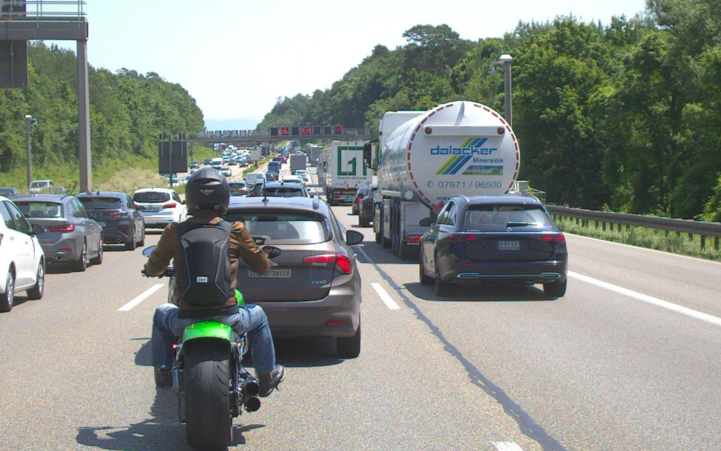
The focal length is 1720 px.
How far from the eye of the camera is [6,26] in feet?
207

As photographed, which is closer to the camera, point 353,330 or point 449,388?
point 449,388

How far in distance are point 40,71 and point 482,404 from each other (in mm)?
54157

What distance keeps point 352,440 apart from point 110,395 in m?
2.93

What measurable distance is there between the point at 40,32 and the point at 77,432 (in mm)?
53783

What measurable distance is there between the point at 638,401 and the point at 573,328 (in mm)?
6685

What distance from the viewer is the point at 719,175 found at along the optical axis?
78525 mm

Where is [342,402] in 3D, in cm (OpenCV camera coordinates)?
(-13, 129, 1260)

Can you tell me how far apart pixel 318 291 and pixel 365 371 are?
0.80 m

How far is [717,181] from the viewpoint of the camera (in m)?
78.5

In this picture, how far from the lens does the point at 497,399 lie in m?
12.8

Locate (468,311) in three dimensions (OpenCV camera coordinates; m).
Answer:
(1.37, 1.09, 21.96)

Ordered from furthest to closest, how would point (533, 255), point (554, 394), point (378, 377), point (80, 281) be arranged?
point (80, 281)
point (533, 255)
point (378, 377)
point (554, 394)

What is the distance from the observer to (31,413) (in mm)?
11893

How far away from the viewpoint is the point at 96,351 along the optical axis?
1664 cm

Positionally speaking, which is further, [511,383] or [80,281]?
[80,281]

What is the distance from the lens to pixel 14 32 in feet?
207

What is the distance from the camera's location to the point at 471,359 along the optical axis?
15829 millimetres

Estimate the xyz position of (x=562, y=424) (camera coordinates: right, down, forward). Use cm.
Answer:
(134, 131, 1150)

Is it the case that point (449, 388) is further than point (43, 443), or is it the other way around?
point (449, 388)

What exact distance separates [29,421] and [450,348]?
6270 millimetres

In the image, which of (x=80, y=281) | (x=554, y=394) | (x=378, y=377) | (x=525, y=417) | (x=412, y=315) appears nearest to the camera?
(x=525, y=417)

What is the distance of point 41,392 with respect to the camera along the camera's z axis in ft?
43.2
